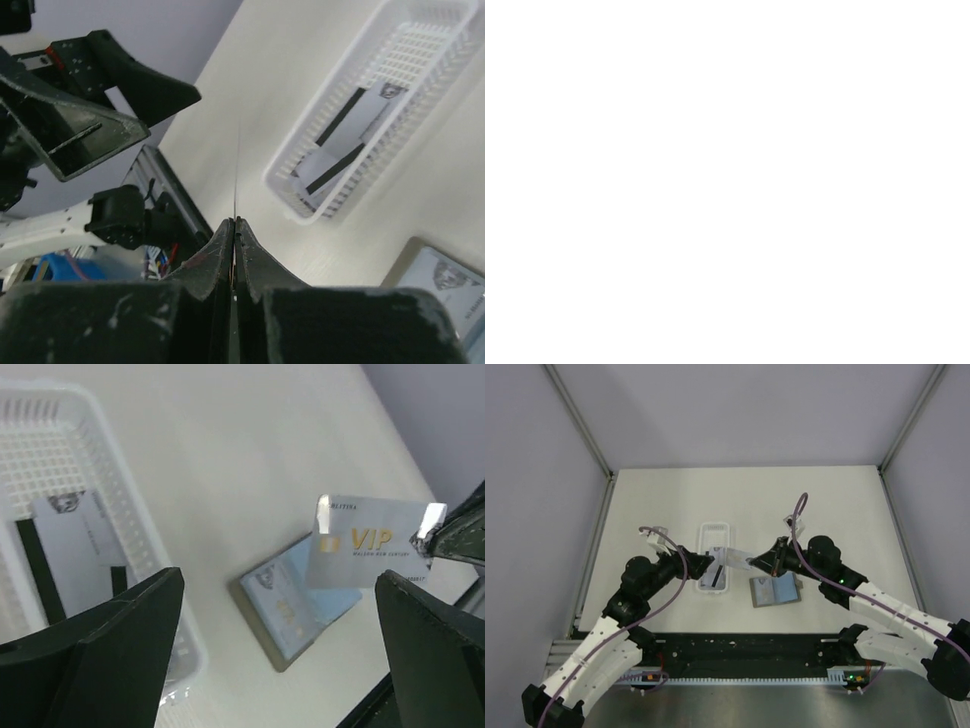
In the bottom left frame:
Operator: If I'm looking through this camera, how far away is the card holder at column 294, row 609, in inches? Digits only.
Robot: 16.3
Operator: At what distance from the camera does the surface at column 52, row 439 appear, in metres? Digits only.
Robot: 0.346
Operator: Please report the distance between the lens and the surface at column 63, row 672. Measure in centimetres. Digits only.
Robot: 7.3
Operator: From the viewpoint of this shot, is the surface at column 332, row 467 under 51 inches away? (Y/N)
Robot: Y.
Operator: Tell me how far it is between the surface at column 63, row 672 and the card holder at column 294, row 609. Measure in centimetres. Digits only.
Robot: 35.4
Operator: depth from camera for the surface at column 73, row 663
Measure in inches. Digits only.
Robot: 3.0
